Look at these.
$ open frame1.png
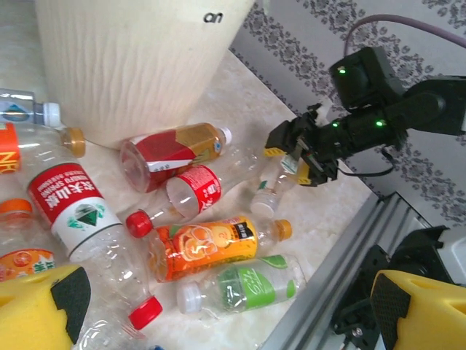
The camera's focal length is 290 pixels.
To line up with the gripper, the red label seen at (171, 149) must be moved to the right in this image.
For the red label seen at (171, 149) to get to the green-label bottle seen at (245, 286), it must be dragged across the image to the right.
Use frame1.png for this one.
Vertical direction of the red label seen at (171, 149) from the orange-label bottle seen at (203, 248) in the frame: up
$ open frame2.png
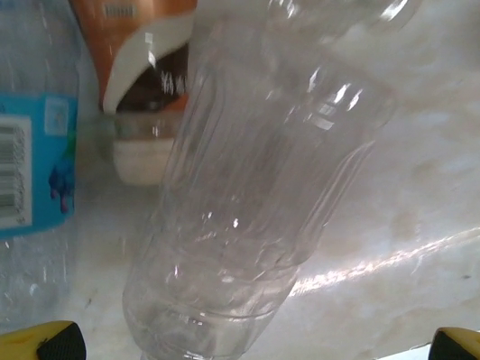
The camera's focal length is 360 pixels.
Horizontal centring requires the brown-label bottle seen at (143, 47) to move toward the right.
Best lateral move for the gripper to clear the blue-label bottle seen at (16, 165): right.
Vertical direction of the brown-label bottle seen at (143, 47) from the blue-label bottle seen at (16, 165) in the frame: up
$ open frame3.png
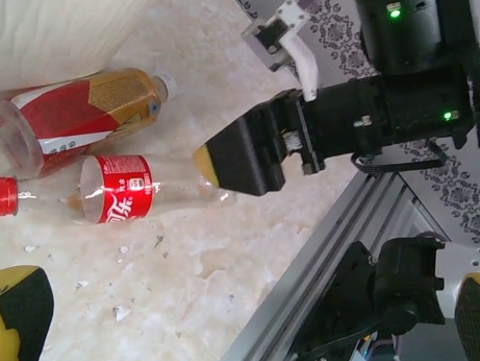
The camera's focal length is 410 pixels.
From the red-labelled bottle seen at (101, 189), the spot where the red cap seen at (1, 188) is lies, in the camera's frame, 7 cm left, 0 cm up and 4 cm back.
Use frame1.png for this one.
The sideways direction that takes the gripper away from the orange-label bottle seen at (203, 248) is right.
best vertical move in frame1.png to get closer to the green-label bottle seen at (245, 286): down
